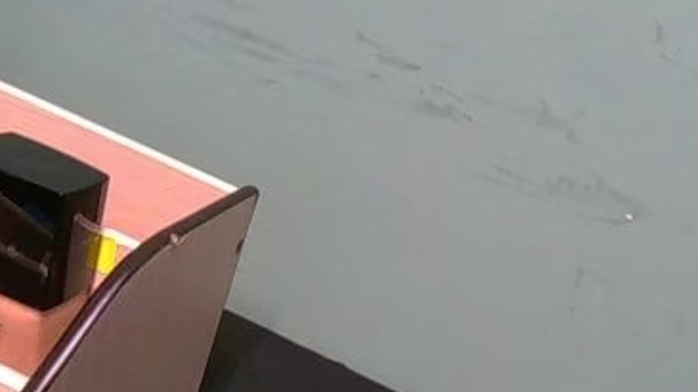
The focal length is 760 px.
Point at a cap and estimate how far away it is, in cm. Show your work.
Location: (21, 224)
Endpoints: (9, 298), (35, 141)
Size in the image = sqrt((35 - 9)^2 + (298 - 141)^2) = 159 px
Real size ≈ 4.9 cm
Distance from the camera = focal length * real size / size in the image = 760 * 4.9 / 159 = 23.4 cm
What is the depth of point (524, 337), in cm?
45.0
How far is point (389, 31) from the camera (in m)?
0.409
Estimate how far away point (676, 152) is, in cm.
39.2
